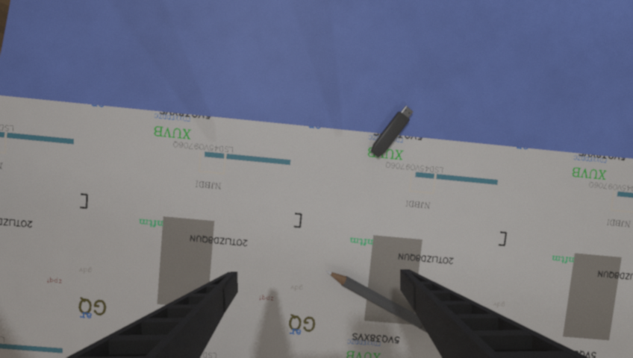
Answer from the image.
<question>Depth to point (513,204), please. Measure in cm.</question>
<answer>24.1 cm</answer>
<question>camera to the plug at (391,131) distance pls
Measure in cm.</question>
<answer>23.0 cm</answer>
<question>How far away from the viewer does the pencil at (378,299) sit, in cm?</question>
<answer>23.4 cm</answer>
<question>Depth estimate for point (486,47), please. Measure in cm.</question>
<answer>23.4 cm</answer>
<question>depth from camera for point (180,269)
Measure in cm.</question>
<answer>23.7 cm</answer>
